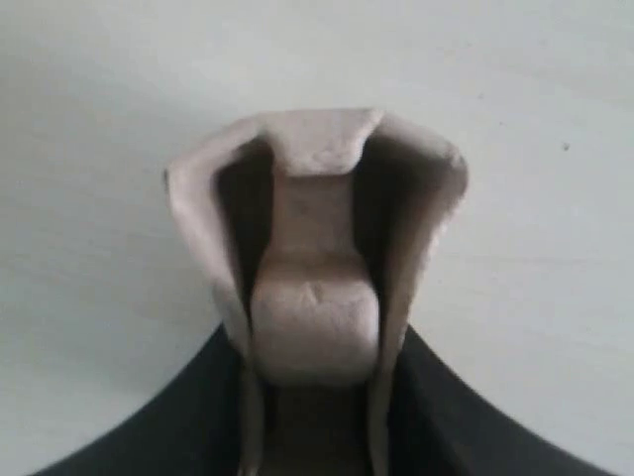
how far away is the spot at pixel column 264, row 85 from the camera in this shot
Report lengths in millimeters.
141 mm
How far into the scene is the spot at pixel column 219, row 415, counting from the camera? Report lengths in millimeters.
81 mm
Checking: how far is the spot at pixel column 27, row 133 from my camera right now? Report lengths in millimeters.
143 mm
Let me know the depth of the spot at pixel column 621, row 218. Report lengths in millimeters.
139 mm
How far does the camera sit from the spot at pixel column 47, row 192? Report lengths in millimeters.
143 mm
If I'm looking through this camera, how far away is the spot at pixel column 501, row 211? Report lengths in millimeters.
140 mm
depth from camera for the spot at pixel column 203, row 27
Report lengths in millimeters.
141 mm
